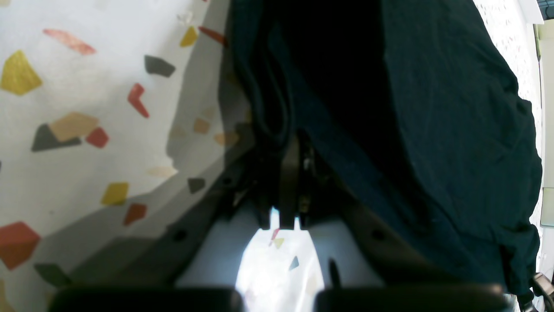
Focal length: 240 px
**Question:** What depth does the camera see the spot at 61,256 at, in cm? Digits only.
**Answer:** 7.3

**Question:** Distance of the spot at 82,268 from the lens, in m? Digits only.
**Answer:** 0.076

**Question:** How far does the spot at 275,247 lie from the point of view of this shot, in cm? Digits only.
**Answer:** 12.2

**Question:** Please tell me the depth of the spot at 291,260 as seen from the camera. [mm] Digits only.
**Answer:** 128

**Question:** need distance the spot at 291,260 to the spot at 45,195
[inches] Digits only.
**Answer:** 4.2

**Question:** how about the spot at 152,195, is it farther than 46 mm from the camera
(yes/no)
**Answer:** Yes.

